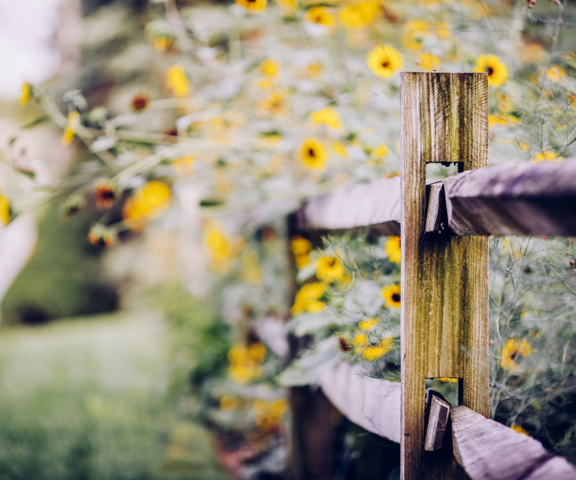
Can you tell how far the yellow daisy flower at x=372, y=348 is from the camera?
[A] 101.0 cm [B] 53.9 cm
[A]

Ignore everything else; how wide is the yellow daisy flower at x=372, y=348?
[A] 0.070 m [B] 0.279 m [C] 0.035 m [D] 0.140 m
[A]

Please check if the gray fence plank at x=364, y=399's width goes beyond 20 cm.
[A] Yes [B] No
[B]

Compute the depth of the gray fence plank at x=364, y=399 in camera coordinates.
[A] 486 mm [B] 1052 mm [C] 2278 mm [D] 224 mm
[B]

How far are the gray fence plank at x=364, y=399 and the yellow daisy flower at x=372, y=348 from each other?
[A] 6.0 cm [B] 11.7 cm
[B]

